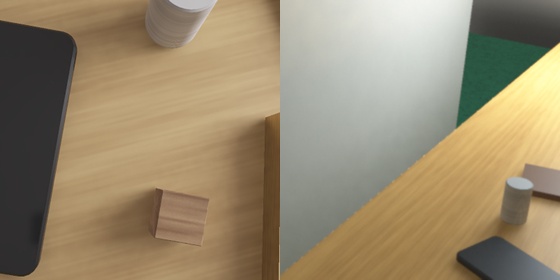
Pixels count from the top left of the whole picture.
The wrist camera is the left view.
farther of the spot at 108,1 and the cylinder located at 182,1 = spot at 108,1
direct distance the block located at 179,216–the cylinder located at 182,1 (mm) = 107
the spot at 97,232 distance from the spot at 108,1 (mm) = 141
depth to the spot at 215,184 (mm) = 209
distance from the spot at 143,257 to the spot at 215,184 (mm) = 62
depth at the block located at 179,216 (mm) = 179
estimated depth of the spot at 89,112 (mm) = 206
